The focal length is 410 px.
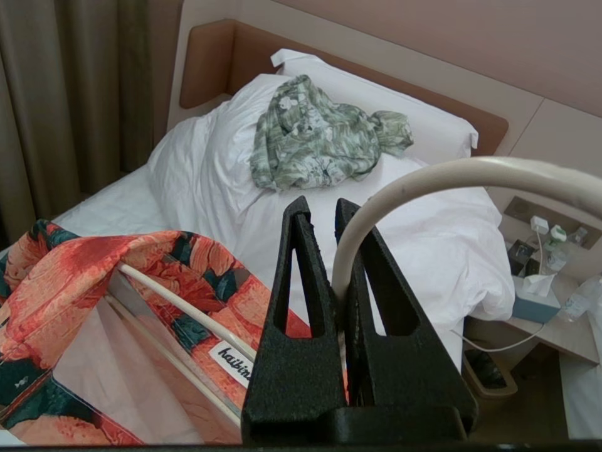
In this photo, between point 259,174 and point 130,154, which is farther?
point 130,154

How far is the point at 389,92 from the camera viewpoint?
1.40m

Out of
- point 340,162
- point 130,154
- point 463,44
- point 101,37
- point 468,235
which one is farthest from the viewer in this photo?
point 130,154

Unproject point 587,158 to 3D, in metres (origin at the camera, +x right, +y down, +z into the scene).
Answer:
(1.021, -0.241, 1.438)

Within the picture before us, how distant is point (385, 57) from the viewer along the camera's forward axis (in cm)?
148.7

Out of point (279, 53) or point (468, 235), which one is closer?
point (468, 235)

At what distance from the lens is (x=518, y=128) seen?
1459 mm

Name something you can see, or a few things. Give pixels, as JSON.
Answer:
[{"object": "hanger", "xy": [495, 182]}]

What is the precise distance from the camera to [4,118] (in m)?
1.42

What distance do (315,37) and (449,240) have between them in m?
0.94

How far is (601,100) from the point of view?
1360 millimetres

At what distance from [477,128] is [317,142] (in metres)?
0.81

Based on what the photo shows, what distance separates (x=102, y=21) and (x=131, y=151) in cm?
62.3

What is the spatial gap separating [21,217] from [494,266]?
174.5 centimetres

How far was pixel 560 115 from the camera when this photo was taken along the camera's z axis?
55.42 inches

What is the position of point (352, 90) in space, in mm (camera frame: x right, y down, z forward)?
(175, -462, 1378)

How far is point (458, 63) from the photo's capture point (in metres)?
1.44

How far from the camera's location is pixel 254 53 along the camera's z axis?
1571 millimetres
